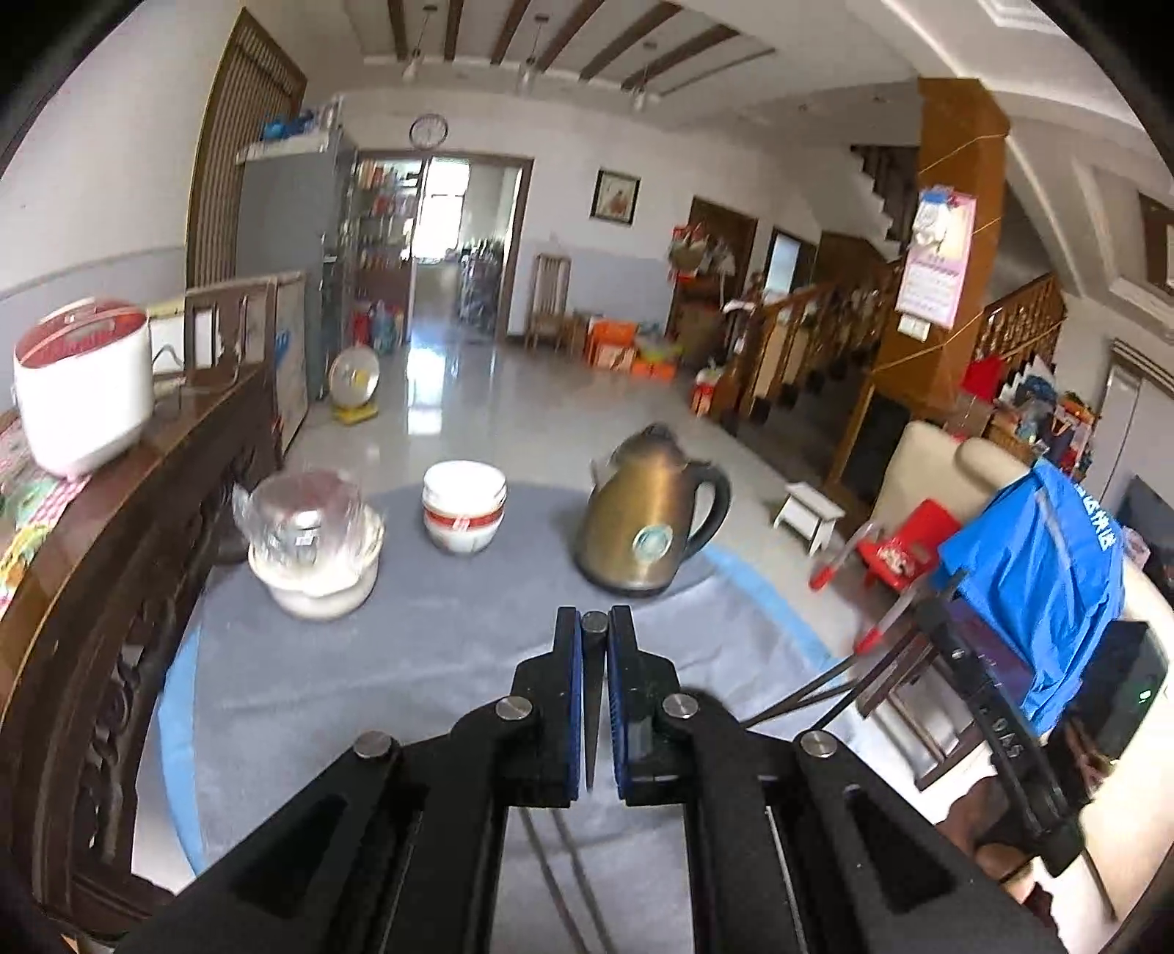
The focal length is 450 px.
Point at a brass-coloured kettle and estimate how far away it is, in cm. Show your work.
Pixel: (633, 541)
Opposite edges: (588, 579), (686, 457)
Size in the image = sqrt((686 - 588)^2 + (579 - 457)^2) = 156 px
Physical size ≈ 21.9 cm
Distance from the camera = focal length * physical size / size in the image = 450 * 21.9 / 156 = 63.2 cm
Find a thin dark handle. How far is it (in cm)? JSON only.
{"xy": [703, 472], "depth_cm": 61.7}
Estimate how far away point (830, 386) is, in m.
3.09
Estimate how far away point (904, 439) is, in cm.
159.5
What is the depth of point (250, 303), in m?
1.10
